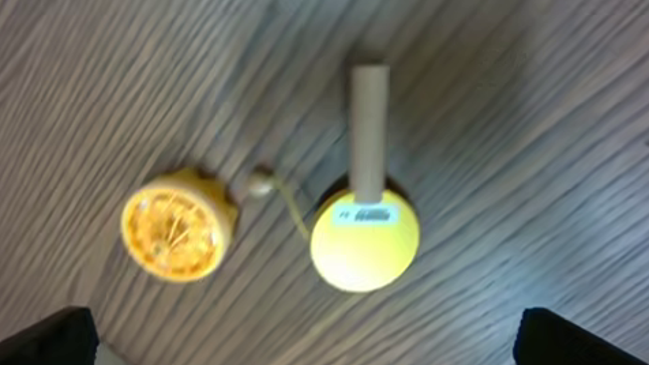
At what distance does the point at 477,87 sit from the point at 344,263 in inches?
3.77

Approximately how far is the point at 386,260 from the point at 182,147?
0.365 feet

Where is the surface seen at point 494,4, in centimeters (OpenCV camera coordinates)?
(6.6, -7.0, 17.5)

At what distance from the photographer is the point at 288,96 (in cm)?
19.7

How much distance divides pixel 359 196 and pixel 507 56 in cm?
8.3

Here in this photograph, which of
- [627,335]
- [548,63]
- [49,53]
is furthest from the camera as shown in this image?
[627,335]

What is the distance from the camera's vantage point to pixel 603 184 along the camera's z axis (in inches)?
7.75

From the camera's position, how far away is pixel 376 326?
0.238 meters

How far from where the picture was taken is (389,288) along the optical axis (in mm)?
228

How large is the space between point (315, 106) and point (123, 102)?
3.68 inches

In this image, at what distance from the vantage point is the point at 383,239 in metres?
0.202

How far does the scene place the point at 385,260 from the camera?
0.675 feet

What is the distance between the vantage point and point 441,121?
0.194m

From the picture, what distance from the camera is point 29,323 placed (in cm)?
26.7

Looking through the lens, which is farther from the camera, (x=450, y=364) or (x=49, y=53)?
(x=450, y=364)

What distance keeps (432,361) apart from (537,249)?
0.082 metres

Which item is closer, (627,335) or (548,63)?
(548,63)

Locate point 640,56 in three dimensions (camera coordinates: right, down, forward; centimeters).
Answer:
(12.3, -4.9, 17.7)

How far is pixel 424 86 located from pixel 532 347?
0.405 feet

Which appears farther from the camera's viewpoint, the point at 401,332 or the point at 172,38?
the point at 401,332

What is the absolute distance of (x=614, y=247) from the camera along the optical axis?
0.679 ft

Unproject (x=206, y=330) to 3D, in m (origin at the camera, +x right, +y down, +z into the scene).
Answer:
(-0.068, 0.085, 0.252)

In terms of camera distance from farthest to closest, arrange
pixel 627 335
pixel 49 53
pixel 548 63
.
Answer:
pixel 627 335 → pixel 49 53 → pixel 548 63
